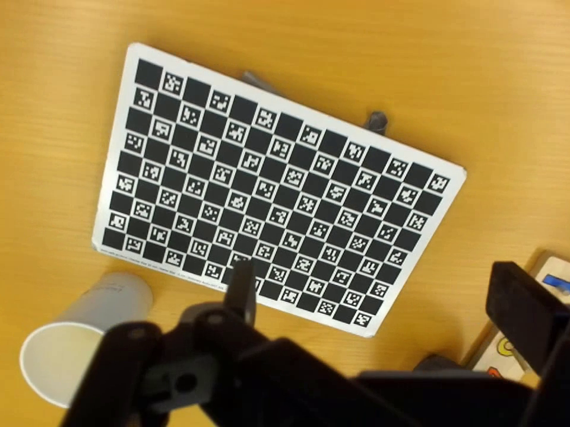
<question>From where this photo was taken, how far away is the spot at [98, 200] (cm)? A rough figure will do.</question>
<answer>Around 41 cm.</answer>
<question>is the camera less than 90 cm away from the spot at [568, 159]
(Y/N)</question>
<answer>Y</answer>
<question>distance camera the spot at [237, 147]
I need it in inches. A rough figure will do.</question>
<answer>I'd say 15 in.</answer>
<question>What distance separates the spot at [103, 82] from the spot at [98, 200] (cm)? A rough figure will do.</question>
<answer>Best guess: 11 cm.</answer>
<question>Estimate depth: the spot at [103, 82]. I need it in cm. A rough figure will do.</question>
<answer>I'd estimate 38 cm.</answer>
